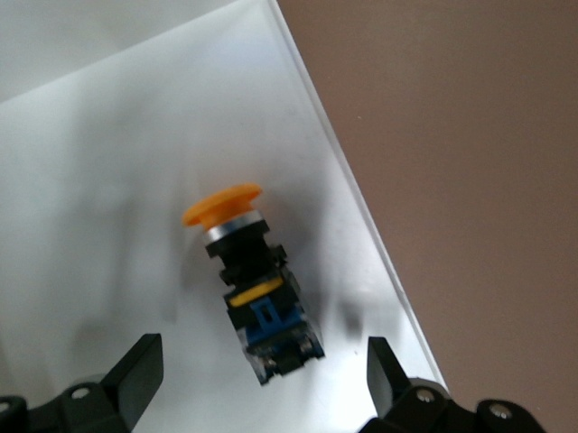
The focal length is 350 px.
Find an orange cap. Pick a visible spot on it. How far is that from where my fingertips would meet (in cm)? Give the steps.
Where the fingertips would meet: at (268, 345), depth ≈ 16.4 cm
Orange cap: at (226, 205), depth ≈ 15.2 cm
Ahead = object depth - fingertip depth = 15.2 - 16.4 = -1.2 cm
Right of the fingertips ≈ -1.7 cm
Down from the fingertips ≈ -6.5 cm
Total distance = sqrt(ahead^2 + right^2 + down^2) = sqrt((-1.2)^2 + (-1.7)^2 + (-6.5)^2) = 6.8 cm
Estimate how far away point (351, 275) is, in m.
0.18
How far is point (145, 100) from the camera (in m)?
0.19
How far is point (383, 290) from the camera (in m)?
0.18
